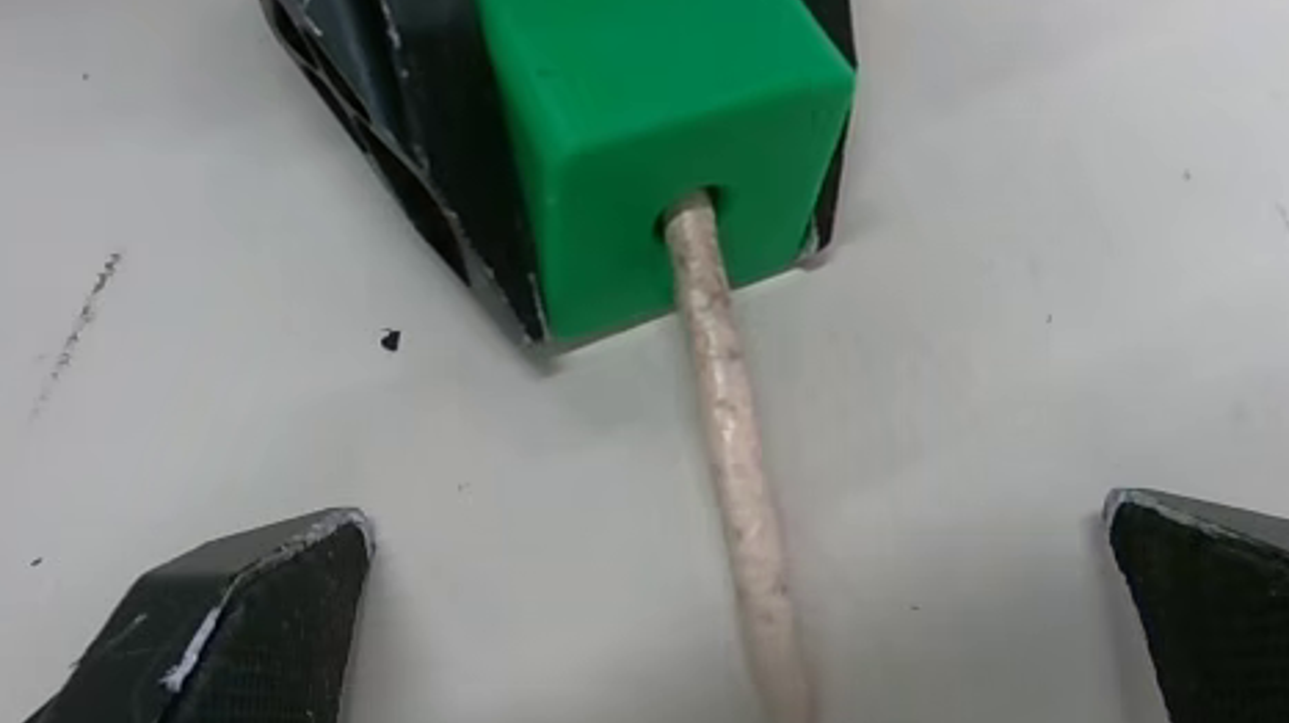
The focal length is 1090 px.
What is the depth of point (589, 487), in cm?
10.6
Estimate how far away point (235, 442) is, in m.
0.108
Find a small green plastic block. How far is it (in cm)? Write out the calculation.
Position in the image: (669, 70)
Endpoints: (512, 134), (843, 59)
Size in pixels = √((843 − 512)² + (134 − 59)²) = 339 px
Physical size ≈ 2.9 cm
Distance = focal length × physical size ÷ size in pixels = 1090 × 2.9 ÷ 339 = 9.3 cm
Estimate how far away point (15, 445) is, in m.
0.108
